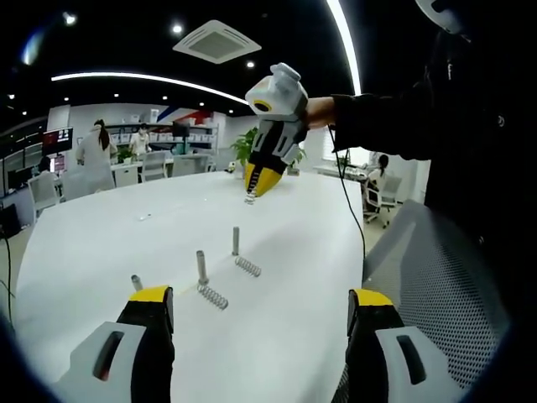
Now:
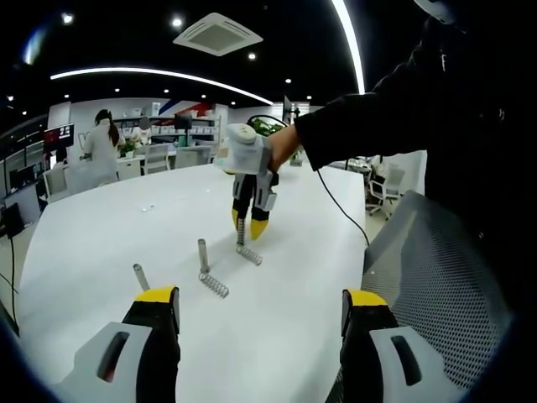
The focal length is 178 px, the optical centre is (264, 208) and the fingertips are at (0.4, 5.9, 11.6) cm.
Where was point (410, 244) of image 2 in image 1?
[410, 251]
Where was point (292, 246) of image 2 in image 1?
[291, 255]
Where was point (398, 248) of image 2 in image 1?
[398, 256]
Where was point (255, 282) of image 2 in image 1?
[254, 293]
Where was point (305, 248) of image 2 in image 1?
[304, 257]
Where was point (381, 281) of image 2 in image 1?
[381, 289]
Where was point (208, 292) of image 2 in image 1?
[206, 303]
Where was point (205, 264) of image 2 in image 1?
[204, 276]
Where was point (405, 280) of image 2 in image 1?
[405, 286]
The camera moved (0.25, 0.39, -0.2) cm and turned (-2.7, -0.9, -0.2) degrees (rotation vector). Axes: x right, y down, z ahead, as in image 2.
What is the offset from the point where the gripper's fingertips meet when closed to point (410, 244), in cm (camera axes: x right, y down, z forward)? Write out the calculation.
In image 1: (410, 251)
Lens distortion: too large to triangulate
Depth by eye ≈ 21.6 cm
Right of the camera ≈ 24.2 cm
Down from the camera ≈ 5.9 cm
From the fingertips = (right, down, depth) − fingertips = (24.2, 5.9, 21.6) − (0.4, 5.9, 11.6) = (23.8, 0.0, 10.0) cm
Between the fingers? no
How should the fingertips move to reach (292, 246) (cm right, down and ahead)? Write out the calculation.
In image 1: (291, 255)
Lens distortion: small
Corrected for the turn = (291, 255) rotated by (2.7, 0.9, 0.2) degrees = (293, 246)
Parallax in x = 293 − 292 = 1 px, too small to triangulate
Depth by eye ≈ 35.8 cm
Right of the camera ≈ 5.8 cm
Down from the camera ≈ 7.7 cm
From the fingertips = (right, down, depth) − fingertips = (5.8, 7.7, 35.8) − (0.4, 5.9, 11.6) = (5.4, 1.8, 24.2) cm
Between the fingers? no
